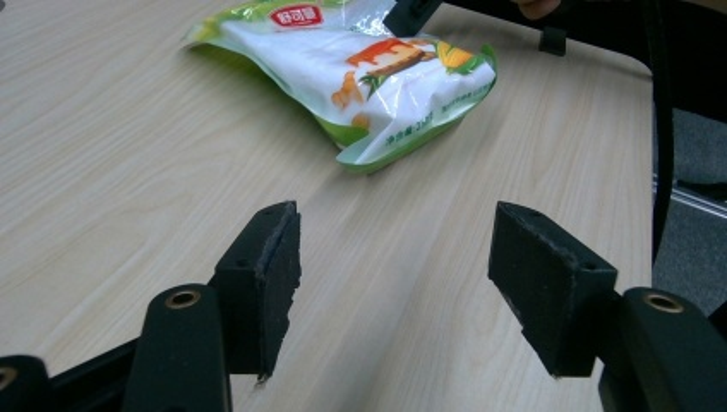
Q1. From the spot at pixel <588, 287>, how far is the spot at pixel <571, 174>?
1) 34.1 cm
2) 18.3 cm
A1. 2

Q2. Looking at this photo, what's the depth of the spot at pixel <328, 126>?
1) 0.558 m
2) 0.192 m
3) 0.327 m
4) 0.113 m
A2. 2

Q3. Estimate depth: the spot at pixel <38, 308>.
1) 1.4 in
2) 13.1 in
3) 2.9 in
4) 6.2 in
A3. 4

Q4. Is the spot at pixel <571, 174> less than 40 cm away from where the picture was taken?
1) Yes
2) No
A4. 1

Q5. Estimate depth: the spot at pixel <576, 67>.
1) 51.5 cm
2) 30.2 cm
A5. 2

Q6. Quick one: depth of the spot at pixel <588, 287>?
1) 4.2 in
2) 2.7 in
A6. 2

